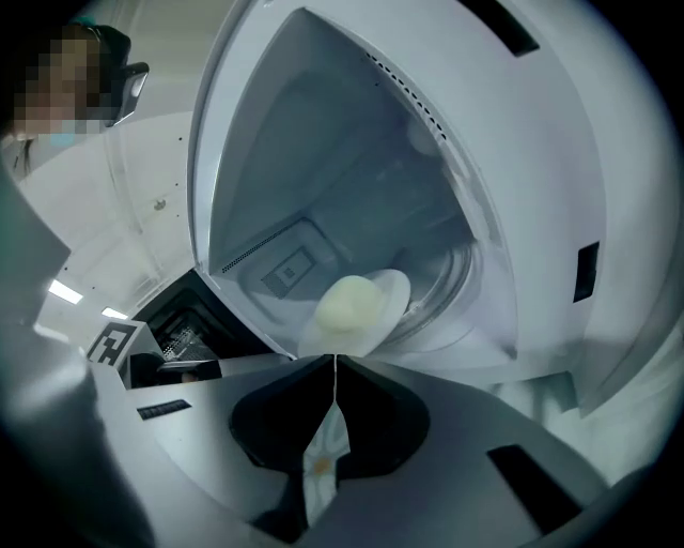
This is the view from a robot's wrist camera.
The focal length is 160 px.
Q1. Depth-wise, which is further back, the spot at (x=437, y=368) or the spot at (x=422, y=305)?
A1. The more distant is the spot at (x=422, y=305).

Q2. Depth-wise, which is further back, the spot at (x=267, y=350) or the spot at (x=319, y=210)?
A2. The more distant is the spot at (x=319, y=210).

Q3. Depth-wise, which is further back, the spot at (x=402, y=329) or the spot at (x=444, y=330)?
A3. The more distant is the spot at (x=402, y=329).

